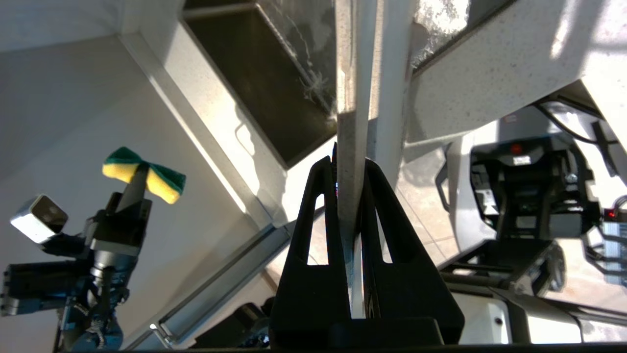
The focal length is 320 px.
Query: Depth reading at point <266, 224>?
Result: Around 87.4 cm
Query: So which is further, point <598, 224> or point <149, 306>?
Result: Point <598, 224>
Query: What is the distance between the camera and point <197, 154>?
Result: Around 89.0 cm
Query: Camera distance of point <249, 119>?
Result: Around 76.8 cm
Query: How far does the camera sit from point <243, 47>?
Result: Around 84.9 cm
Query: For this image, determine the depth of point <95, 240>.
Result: Around 40.8 cm
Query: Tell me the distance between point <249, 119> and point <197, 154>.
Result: Around 22.6 cm
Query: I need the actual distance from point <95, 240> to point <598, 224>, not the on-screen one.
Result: Around 143.7 cm
